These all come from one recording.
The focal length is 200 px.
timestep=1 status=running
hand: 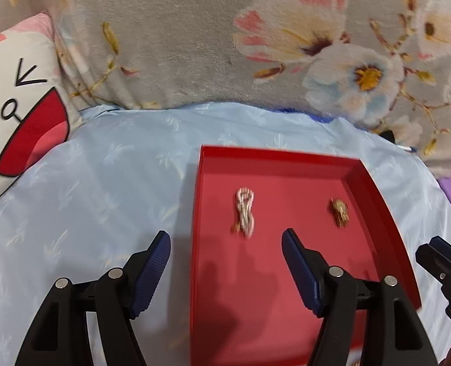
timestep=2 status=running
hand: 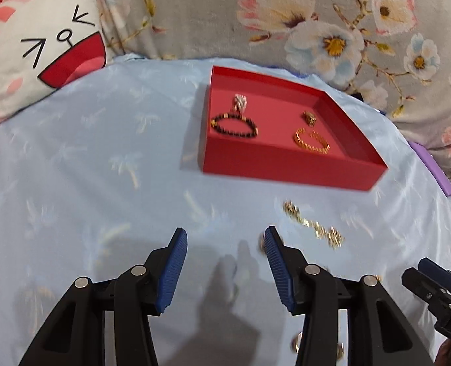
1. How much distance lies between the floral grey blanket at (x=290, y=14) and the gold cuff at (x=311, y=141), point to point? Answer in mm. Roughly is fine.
334 mm
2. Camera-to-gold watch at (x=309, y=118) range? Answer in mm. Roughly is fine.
329 mm
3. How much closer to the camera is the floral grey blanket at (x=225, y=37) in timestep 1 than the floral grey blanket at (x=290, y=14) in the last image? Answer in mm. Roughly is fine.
73 mm
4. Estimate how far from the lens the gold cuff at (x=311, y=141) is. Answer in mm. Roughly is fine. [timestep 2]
293 mm
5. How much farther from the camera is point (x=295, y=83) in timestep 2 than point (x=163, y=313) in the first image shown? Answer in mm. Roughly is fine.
202 mm
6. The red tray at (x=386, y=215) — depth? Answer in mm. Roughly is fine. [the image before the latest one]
199 mm
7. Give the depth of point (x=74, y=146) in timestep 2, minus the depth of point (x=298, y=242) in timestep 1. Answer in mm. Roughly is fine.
98 mm
